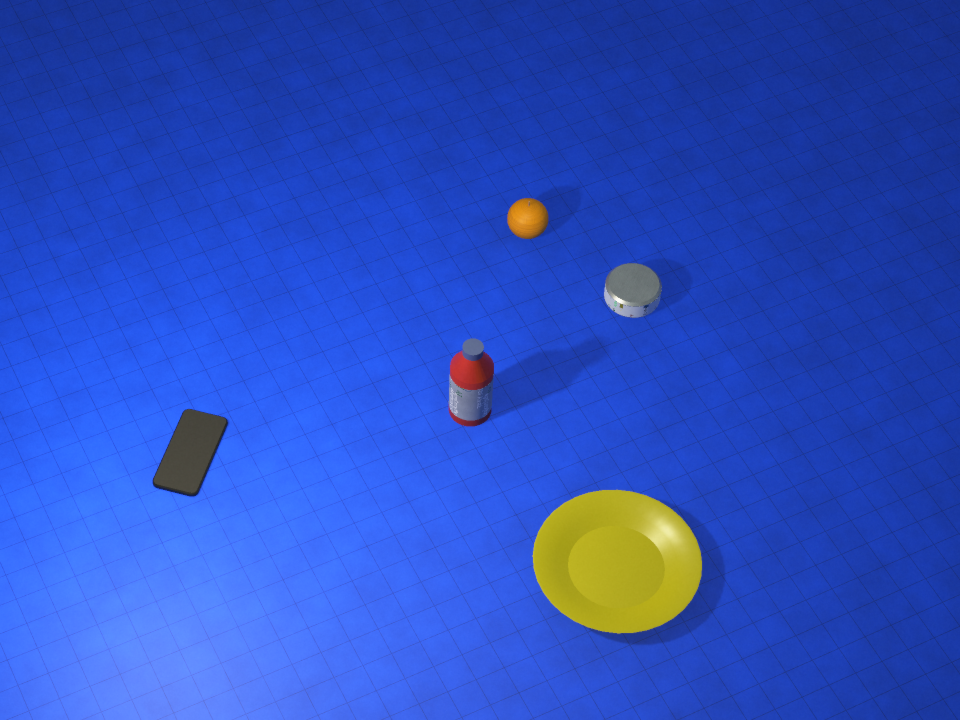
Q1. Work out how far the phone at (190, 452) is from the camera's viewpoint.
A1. approx. 3.16 m

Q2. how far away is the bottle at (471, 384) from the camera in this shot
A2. approx. 3.13 m

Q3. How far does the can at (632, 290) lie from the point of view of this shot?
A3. approx. 3.33 m

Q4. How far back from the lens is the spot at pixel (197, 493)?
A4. approx. 3.12 m

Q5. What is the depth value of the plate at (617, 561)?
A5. approx. 3.08 m

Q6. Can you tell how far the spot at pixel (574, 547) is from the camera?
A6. approx. 3.09 m

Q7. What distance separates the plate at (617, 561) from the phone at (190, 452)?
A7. approx. 0.62 m

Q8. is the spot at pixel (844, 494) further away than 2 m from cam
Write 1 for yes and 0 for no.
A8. 1

